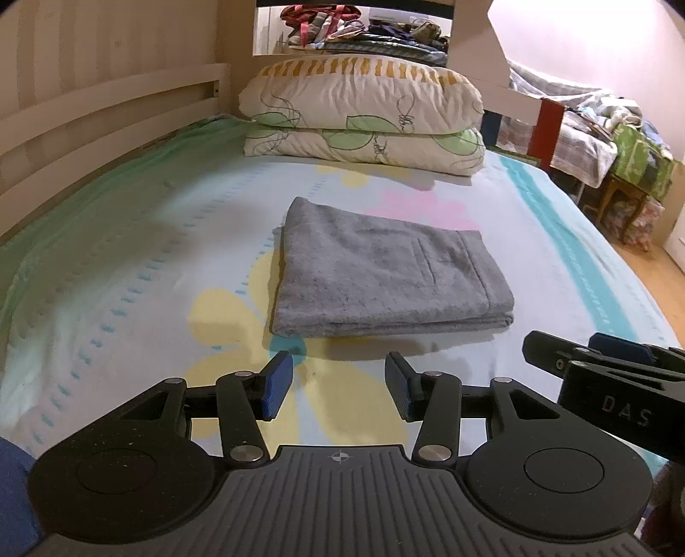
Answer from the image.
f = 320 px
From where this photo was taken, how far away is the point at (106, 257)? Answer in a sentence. Measured from the camera, the point at (106, 257) is 40.6 centimetres away.
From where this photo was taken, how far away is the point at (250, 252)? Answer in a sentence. Measured from the camera, the point at (250, 252) is 44.7 centimetres away.
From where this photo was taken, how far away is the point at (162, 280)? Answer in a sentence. Measured from the camera, the point at (162, 280) is 38.1 centimetres away.
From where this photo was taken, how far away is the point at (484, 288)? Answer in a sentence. Measured from the camera, the point at (484, 288) is 38.0 centimetres away.
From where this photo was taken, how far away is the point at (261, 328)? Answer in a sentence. Measured from the camera, the point at (261, 328) is 34.0 centimetres away.
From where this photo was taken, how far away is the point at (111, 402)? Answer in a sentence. Measured from the camera, the point at (111, 402) is 23.7 centimetres away.
